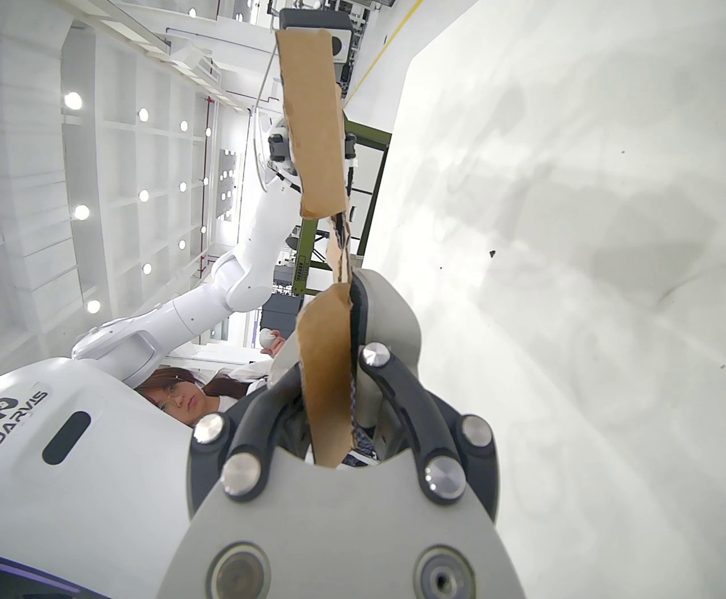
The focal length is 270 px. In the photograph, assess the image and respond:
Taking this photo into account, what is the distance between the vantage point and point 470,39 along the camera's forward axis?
0.364 meters

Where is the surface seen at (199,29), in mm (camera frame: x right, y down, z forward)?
(-2444, -3917, 3801)

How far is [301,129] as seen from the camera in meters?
0.087

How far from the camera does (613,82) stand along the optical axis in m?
0.175

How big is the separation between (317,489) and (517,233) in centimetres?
27.6

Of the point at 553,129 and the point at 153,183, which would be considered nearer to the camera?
the point at 553,129

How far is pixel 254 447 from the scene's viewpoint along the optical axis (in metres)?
0.061

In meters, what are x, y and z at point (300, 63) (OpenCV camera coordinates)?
(-0.018, -0.070, 0.082)

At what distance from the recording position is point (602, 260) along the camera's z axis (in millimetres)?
178

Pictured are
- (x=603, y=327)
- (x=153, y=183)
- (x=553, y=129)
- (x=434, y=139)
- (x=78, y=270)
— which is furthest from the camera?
(x=153, y=183)

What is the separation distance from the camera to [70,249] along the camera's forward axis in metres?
3.568

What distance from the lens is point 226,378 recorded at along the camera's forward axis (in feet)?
2.835

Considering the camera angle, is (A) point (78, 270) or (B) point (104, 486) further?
(A) point (78, 270)

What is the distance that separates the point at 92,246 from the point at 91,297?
800 mm

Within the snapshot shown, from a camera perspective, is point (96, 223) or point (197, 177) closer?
point (96, 223)

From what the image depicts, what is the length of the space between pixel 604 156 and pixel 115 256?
230.55 inches

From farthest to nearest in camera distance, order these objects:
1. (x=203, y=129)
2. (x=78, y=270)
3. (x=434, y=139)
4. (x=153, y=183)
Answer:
1. (x=203, y=129)
2. (x=153, y=183)
3. (x=78, y=270)
4. (x=434, y=139)

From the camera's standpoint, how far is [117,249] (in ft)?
13.953

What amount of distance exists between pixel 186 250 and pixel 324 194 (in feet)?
23.766

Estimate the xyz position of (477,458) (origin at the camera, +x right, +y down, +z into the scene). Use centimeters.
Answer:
(2.9, 4.2, 6.3)

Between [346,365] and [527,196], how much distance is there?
251mm

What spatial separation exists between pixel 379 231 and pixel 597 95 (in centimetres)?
49.8

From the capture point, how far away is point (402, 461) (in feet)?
0.199
